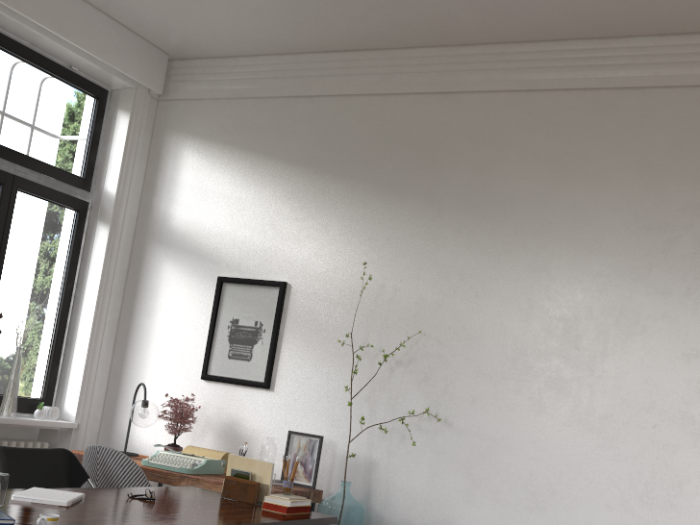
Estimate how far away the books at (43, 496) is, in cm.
376.1
